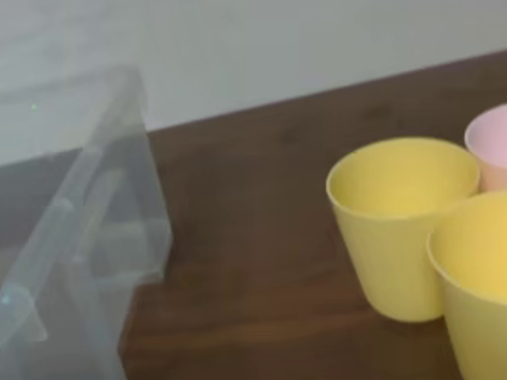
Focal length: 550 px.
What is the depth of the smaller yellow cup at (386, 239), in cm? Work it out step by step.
Actual size: about 9.5 cm
Opposite edges: (369, 301), (414, 138)
Apparent size = sqrt((414 - 369)^2 + (301 - 138)^2) = 169 px
Distance from the camera = focal length * actual size / apparent size = 550 * 9.5 / 169 = 30.9 cm
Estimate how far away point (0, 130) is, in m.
0.411
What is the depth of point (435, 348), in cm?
28.8
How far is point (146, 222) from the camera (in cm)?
40.3
